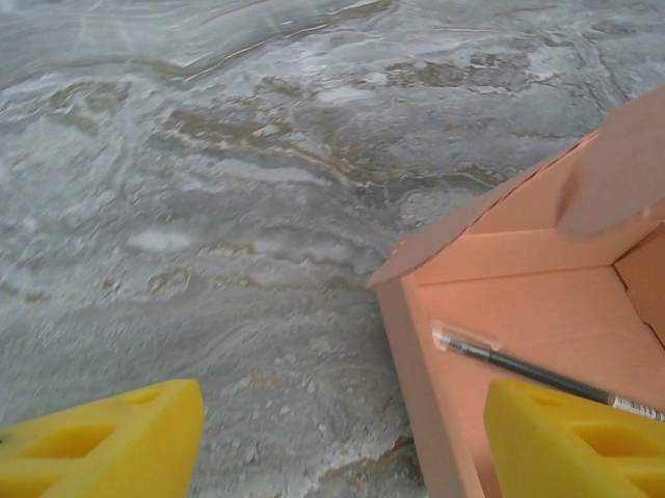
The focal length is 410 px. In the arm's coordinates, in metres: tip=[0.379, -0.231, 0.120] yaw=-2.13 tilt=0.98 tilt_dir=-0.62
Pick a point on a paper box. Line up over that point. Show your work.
Paper box: at (548, 265)
Going straight down, the gripper lands at: (324, 443)
Gap right in the picture: about 0.117 m
Gap up in the picture: about 0.086 m
Picture right, in the arm's axes = (cos(yaw), sin(yaw)) = (cos(-2.13), sin(-2.13)) = (-0.531, -0.848)
Picture up, in the arm's axes = (-sin(yaw), cos(yaw)) = (0.848, -0.531)
Move = gap right * picture right + gap up * picture up = 0.117 * (-0.531, -0.848) + 0.086 * (0.848, -0.531) = (0.011, -0.145) m
Goal = tip + move = (0.379, -0.231) + (0.011, -0.145) = (0.390, -0.376) m
Length of the move = sqrt(0.011^2 + (-0.145)^2) = 0.145 m
Lined up before the move (within 0.02 m)? 0.145 >= 0.02, so no
